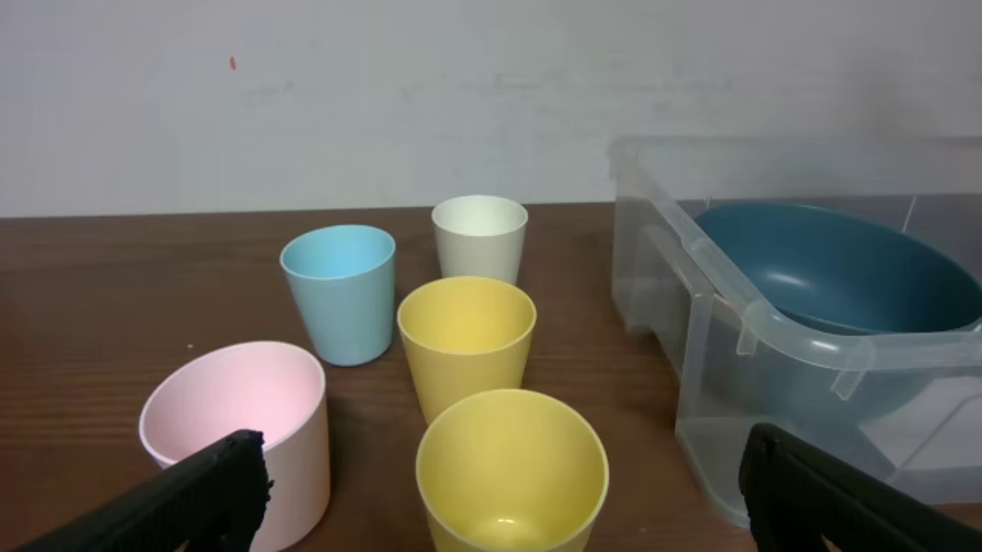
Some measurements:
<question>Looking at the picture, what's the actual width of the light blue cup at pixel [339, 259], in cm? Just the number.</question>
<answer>6.6</answer>
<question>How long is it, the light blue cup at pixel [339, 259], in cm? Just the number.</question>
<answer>9.9</answer>
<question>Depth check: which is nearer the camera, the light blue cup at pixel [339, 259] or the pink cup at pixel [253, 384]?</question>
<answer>pink cup</answer>
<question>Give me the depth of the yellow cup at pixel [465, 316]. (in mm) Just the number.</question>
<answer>318</answer>
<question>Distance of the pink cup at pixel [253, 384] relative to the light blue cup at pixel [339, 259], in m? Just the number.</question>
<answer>0.127</answer>
